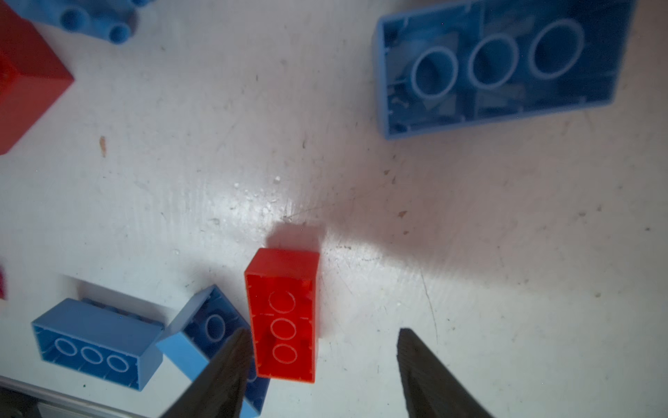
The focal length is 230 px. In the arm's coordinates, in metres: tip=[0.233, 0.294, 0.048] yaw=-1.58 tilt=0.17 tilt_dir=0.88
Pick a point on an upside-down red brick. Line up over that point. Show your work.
Upside-down red brick: pixel (284, 314)
Where the gripper would land: (328, 280)
Offset right in the image ≈ -0.019 m
Offset up in the image ≈ -0.004 m
Image right, in the arm's axes = (cos(yaw), sin(yaw)) = (cos(-1.58), sin(-1.58)) = (-0.009, -1.000)
Image up, in the arm's axes = (-sin(yaw), cos(yaw)) = (1.000, -0.009)
Move = offset right × image right + offset up × image up = -0.019 × (-0.009, -1.000) + (-0.004) × (1.000, -0.009) = (-0.004, 0.019) m
Goal = tip + move = (0.233, 0.294) + (-0.004, 0.019) = (0.229, 0.313) m
Length of the move = √((-0.004)² + 0.019²) = 0.019 m
Lined up before moving (within 0.02 m)? 0.019 < 0.02, so yes
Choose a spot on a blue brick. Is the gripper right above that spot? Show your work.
Blue brick: pixel (202, 336)
Where the gripper would land: (328, 280)
Offset right in the image ≈ -0.062 m
Offset up in the image ≈ -0.020 m
Image right, in the arm's axes = (cos(yaw), sin(yaw)) = (cos(-1.58), sin(-1.58)) = (-0.009, -1.000)
Image up, in the arm's axes = (-sin(yaw), cos(yaw)) = (1.000, -0.009)
Move = offset right × image right + offset up × image up = -0.062 × (-0.009, -1.000) + (-0.020) × (1.000, -0.009) = (-0.019, 0.062) m
Goal = tip + move = (0.233, 0.294) + (-0.019, 0.062) = (0.214, 0.356) m
Length of the move = √((-0.019)² + 0.062²) = 0.065 m
Lined up (within 0.02 m)? 0.065 ≥ 0.02, so no
